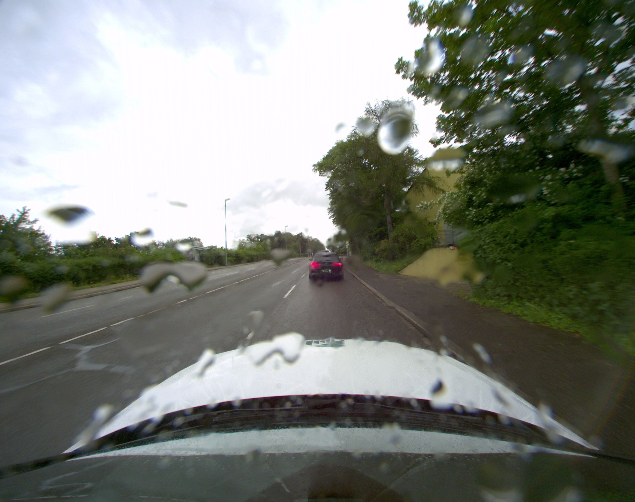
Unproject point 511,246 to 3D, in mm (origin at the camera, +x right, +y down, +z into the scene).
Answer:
(4021, -56, 5032)

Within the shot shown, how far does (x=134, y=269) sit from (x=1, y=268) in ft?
29.2

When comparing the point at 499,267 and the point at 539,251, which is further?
the point at 499,267

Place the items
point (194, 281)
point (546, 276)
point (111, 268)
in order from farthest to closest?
point (111, 268), point (194, 281), point (546, 276)

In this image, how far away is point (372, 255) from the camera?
66.0 feet

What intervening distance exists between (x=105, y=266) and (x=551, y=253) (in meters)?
21.6

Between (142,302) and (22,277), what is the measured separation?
8.14m

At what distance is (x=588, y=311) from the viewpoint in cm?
359

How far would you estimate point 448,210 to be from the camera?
718 cm

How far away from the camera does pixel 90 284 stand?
580 inches

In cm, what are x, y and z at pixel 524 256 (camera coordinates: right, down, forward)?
(395, 12, 464)

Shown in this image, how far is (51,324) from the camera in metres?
5.75

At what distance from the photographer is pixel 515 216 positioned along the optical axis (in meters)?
5.14

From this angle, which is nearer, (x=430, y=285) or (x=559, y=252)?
(x=559, y=252)

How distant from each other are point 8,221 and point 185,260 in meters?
11.7

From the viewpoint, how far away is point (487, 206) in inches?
257

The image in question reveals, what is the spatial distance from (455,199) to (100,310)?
11201 mm

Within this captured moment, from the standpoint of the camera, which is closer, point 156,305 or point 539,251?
point 539,251

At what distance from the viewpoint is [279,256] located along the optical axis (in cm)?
6998

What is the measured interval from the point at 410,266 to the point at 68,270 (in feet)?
63.7

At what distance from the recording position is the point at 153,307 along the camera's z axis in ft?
23.3

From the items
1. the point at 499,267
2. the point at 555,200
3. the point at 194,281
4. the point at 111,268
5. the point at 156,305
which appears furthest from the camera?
the point at 111,268

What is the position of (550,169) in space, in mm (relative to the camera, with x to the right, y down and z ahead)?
(6212, -2153, 6448)
